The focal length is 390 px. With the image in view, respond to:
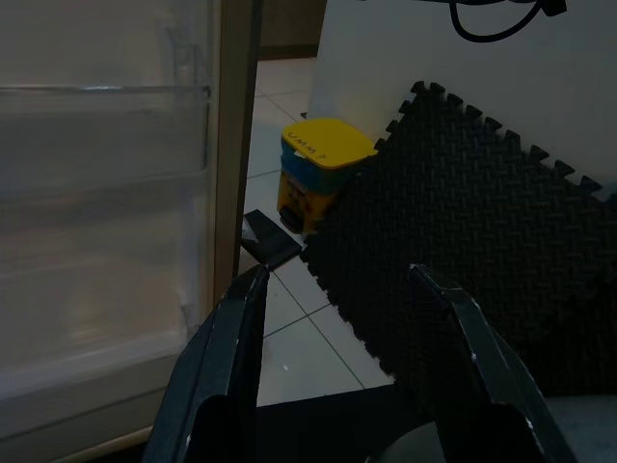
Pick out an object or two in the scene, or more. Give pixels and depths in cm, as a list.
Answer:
- black foam mat [482,251]: 79.7 cm

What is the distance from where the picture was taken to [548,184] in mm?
742

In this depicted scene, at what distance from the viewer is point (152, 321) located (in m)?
0.50

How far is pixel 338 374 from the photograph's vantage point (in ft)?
2.87

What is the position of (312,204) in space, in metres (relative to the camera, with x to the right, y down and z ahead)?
(0.017, -0.081, 1.073)

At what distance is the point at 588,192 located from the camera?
707 millimetres

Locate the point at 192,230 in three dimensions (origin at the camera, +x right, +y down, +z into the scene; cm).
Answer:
(-12.6, -0.3, 42.7)

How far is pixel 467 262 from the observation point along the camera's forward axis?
811 mm

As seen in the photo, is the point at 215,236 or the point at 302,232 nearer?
the point at 215,236

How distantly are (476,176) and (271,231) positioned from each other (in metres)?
0.57

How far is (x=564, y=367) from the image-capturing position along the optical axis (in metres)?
0.75

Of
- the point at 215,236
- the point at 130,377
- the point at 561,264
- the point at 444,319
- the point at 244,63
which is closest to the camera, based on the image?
the point at 444,319

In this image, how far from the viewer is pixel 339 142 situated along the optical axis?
3.498 feet

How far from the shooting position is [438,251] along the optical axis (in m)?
0.85

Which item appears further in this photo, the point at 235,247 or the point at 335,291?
the point at 335,291

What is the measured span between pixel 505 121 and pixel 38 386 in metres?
0.92

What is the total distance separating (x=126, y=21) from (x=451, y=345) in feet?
0.95

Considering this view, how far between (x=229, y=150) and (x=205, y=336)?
1.020 ft
